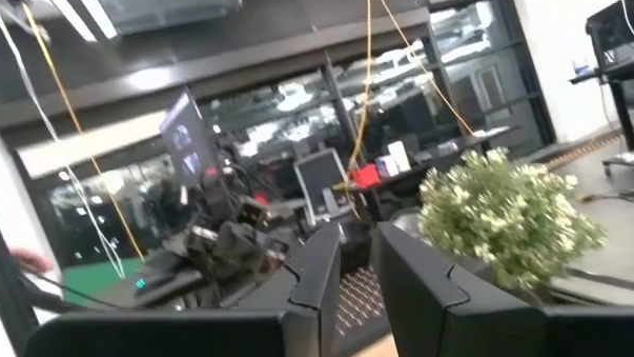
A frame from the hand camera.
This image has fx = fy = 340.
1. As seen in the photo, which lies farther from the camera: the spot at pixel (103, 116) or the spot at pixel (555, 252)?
spot at pixel (103, 116)
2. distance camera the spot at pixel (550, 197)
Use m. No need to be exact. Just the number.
0.3
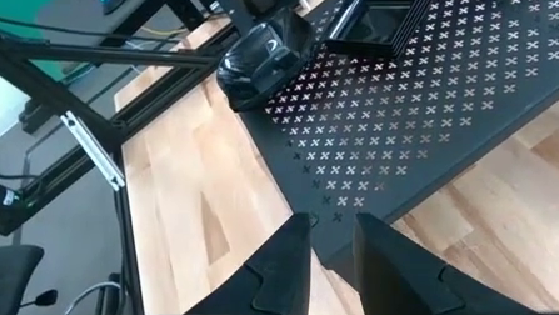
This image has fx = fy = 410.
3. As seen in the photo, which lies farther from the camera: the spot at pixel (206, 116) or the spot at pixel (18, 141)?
spot at pixel (18, 141)
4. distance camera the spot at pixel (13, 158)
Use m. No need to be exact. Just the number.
3.1
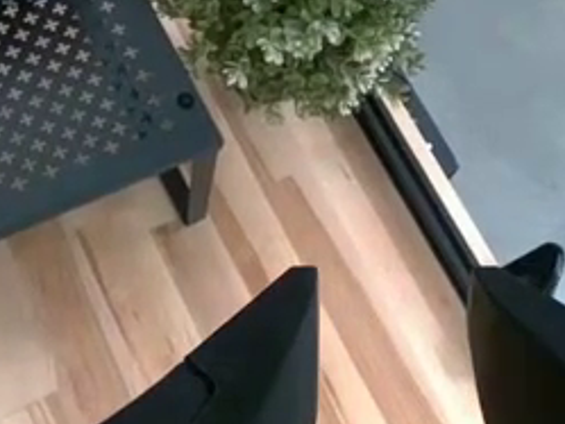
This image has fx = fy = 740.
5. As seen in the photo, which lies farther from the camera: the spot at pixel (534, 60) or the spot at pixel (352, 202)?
spot at pixel (534, 60)
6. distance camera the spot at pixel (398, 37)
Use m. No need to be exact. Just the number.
0.4
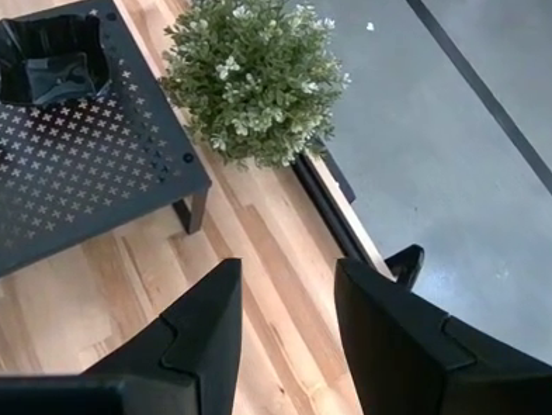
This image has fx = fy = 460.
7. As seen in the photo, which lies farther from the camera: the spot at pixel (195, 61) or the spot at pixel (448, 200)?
spot at pixel (448, 200)
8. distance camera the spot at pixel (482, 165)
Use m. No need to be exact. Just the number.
1.7
